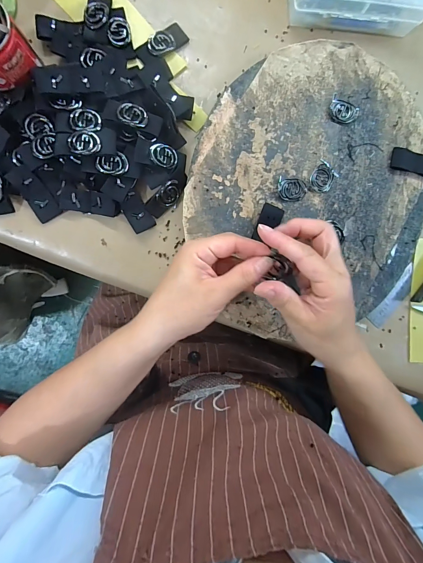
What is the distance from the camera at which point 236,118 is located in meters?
0.322

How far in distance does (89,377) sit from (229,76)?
36.1 cm

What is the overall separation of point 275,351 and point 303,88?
347mm

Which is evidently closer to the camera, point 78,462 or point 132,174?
point 78,462

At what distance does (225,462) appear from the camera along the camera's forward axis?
230 millimetres

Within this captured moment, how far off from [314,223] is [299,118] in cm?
16.9

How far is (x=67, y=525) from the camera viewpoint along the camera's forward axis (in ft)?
0.700

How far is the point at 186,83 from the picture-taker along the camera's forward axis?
33.1 cm

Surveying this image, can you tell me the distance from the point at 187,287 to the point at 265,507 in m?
0.154

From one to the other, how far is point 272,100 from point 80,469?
0.400 metres

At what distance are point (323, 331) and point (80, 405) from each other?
215mm

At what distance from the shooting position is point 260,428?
260 millimetres

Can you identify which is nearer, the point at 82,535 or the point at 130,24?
the point at 82,535

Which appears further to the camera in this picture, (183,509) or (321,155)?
(321,155)

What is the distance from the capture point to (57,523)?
8.33 inches

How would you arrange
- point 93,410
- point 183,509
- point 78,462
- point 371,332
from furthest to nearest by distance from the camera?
1. point 371,332
2. point 93,410
3. point 78,462
4. point 183,509

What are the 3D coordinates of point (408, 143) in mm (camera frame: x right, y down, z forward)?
(248, -176, 342)

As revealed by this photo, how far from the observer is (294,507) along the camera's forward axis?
20.6 cm

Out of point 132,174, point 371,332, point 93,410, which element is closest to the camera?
point 93,410

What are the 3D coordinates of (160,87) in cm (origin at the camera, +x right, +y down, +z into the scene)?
(-5.7, -21.8, 30.6)

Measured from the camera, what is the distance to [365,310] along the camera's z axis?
0.354 m

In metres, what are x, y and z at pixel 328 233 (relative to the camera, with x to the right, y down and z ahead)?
(0.102, -0.043, 0.246)

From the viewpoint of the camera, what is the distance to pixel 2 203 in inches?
12.41
